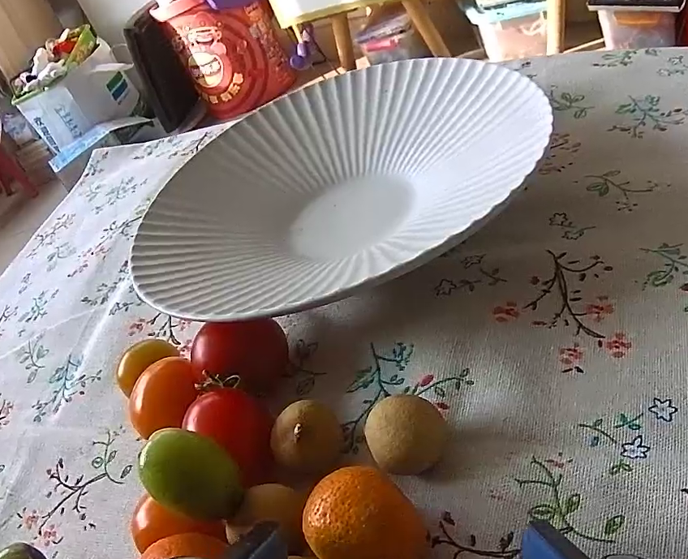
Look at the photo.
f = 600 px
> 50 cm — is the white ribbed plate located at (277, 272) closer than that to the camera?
yes
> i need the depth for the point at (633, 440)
16.5 cm, roughly.
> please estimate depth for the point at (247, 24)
It's 133.9 cm away.
